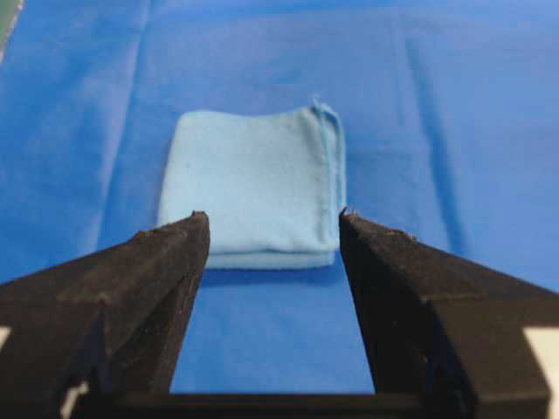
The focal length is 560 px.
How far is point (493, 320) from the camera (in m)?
0.089
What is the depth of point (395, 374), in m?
0.121
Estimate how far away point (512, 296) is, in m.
0.094
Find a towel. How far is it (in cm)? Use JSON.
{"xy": [254, 187], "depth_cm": 45.5}
